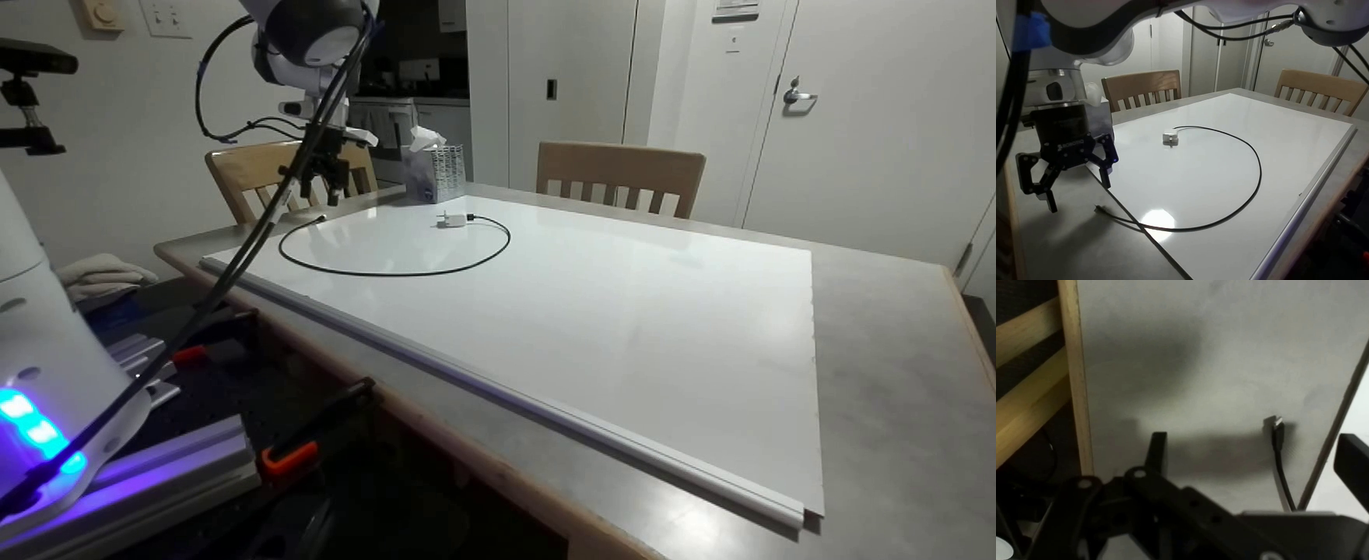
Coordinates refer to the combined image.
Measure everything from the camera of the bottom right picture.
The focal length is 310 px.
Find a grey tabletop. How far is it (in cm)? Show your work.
Pixel: (1238, 382)
Opposite edges: (1087, 384), (1348, 384)
Apparent size = 1348 - 1087 = 261 px
Physical size ≈ 15.3 cm
Distance from the camera = focal length * physical size / apparent size = 310 * 15.3 / 261 = 18.2 cm
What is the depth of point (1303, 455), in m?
0.208
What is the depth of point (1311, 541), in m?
0.085
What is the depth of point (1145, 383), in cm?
18.6
